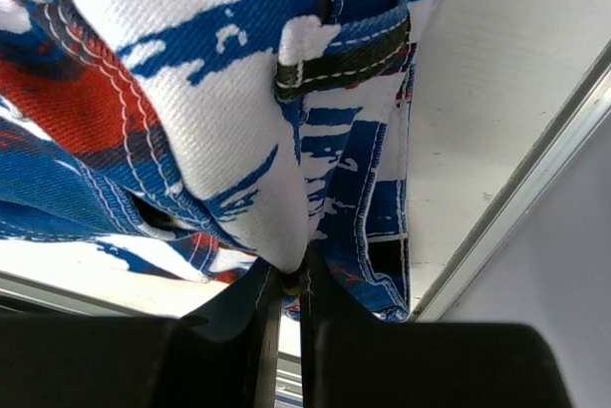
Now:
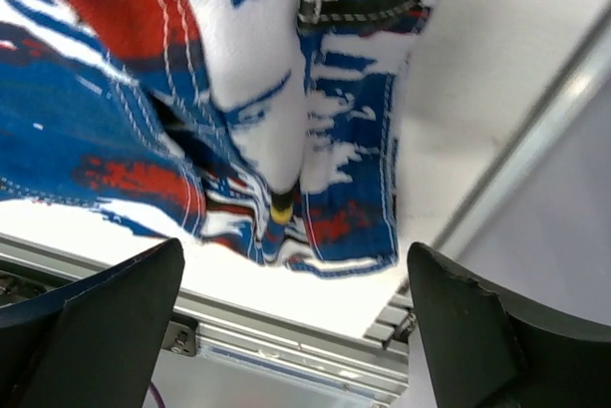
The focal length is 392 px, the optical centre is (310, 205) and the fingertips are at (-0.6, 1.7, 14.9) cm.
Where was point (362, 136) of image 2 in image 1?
[341, 189]
